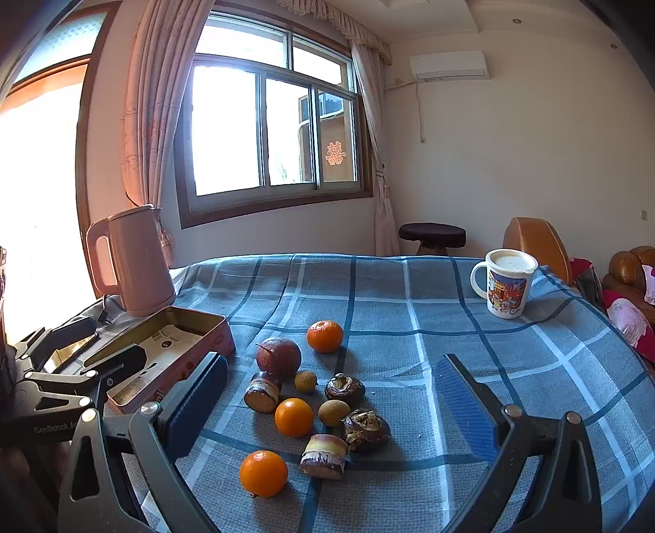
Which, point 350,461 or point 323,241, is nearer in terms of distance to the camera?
point 350,461

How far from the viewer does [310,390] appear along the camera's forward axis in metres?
0.250

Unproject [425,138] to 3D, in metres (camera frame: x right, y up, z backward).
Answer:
(0.957, 1.447, -2.106)

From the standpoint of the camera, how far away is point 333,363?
0.303 meters

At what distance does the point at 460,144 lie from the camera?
1.911 m

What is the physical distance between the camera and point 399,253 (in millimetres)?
2572

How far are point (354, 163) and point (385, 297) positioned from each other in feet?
6.996

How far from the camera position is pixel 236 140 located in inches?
51.69

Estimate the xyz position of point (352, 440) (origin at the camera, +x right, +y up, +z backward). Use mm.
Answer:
(18, -127, -174)

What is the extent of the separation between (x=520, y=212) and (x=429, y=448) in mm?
2416

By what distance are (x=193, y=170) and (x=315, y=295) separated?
3.814ft

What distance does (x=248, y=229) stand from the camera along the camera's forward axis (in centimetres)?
143.3

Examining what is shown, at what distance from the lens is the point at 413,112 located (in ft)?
6.761

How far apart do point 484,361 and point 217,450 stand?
1.057 ft

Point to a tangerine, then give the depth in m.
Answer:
[324,336], 0.313 m

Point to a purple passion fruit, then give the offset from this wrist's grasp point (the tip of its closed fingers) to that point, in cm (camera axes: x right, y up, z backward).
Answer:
[278, 358], offset (-5.7, -4.5, -12.9)

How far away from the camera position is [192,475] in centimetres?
14.6

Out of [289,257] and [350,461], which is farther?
[289,257]

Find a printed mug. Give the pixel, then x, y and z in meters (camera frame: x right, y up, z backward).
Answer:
(506, 288), at (0.283, -0.009, -0.333)
